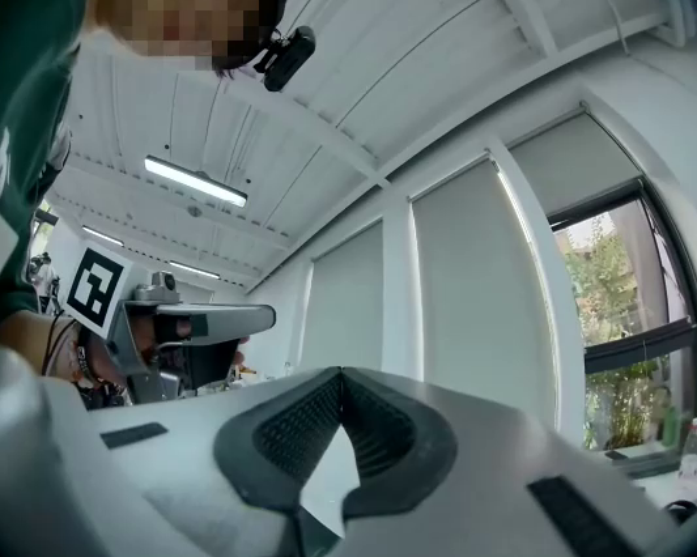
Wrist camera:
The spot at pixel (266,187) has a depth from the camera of 1.96 m.
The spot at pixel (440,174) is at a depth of 1.37 m.
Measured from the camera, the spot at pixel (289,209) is 2.31 m away.
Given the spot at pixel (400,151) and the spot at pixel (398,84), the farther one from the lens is the spot at pixel (400,151).
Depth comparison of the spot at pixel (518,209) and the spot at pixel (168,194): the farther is the spot at pixel (168,194).
